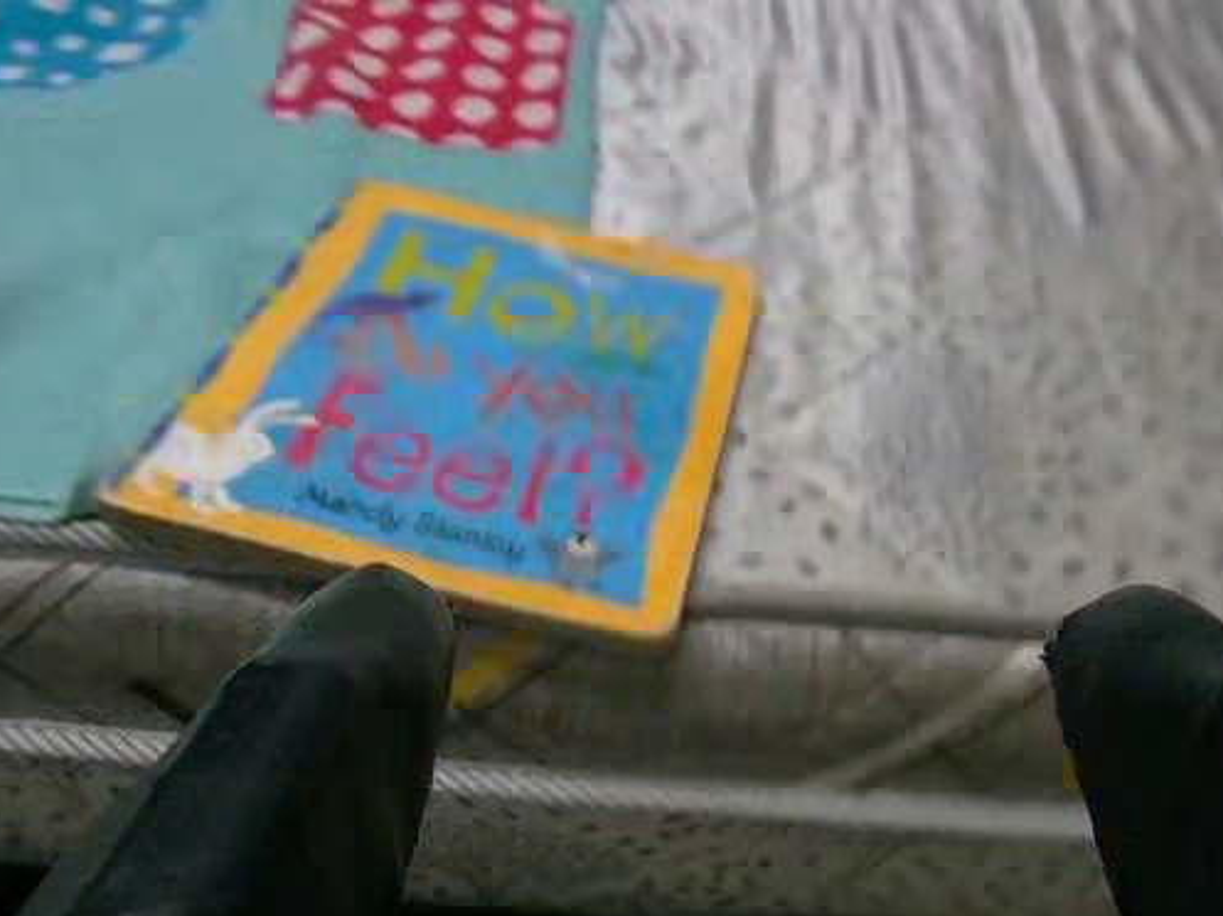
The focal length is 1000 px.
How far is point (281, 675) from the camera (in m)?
0.071
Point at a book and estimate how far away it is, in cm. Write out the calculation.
Position in the image: (461, 395)
Edges: (232, 344), (717, 463)
Span in pixels = sqrt((717 - 232)^2 + (463 - 344)^2) = 499 px
Real span ≈ 17.1 cm
Depth = focal length * real span / span in pixels = 1000 * 17.1 / 499 = 34.3 cm
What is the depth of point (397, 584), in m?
0.095
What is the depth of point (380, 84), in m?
0.470
